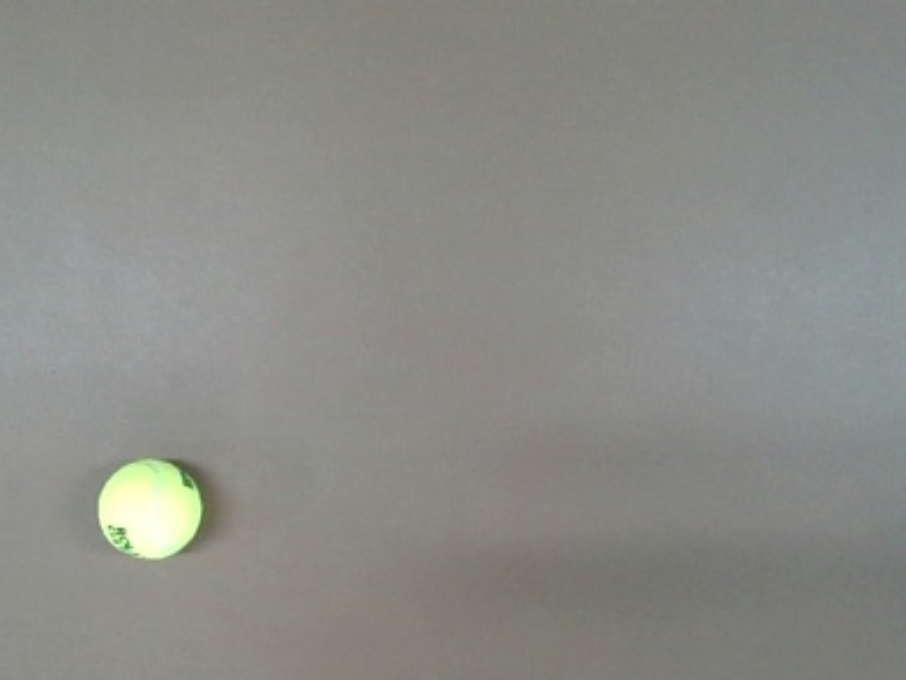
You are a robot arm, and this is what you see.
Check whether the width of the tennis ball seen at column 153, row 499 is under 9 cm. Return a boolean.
true
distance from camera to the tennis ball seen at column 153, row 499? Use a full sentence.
The scene depth at the tennis ball seen at column 153, row 499 is 59.3 cm.
